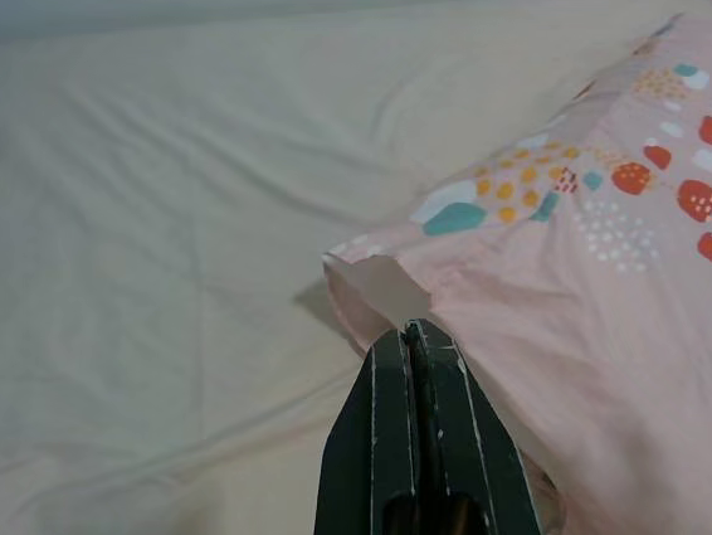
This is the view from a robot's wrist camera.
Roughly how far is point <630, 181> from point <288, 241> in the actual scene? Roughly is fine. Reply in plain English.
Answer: About 14 inches apart.
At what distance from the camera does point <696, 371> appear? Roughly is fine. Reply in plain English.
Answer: I'd say 14 inches.
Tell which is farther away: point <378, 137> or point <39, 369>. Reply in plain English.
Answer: It would be point <378, 137>.
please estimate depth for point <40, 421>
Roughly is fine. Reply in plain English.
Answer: Depth: 18 inches.
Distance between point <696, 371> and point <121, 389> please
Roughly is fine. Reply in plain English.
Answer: Looks like 19 inches.
